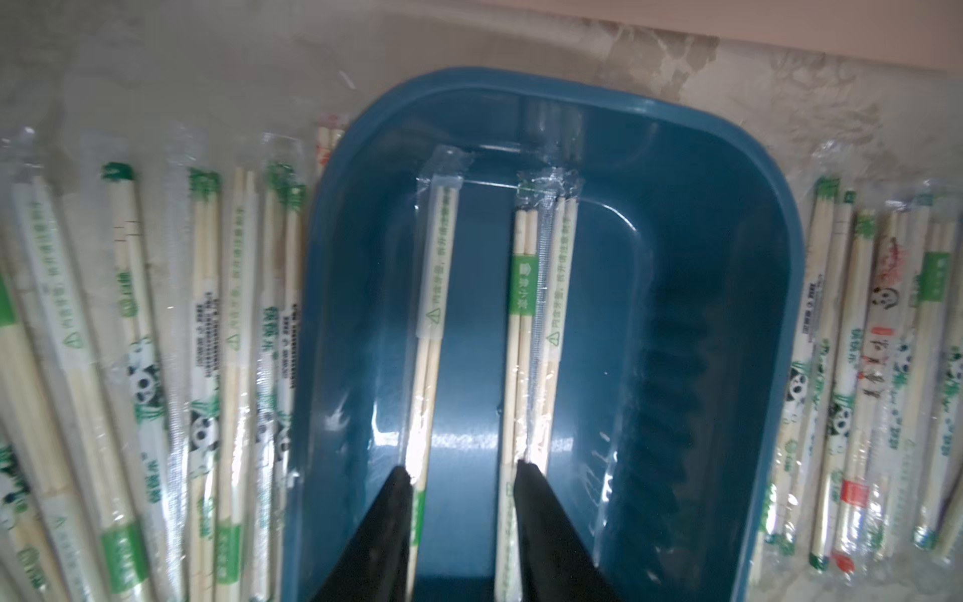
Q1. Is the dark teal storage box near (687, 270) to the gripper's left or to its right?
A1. right

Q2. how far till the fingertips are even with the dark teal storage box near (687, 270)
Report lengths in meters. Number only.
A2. 0.076

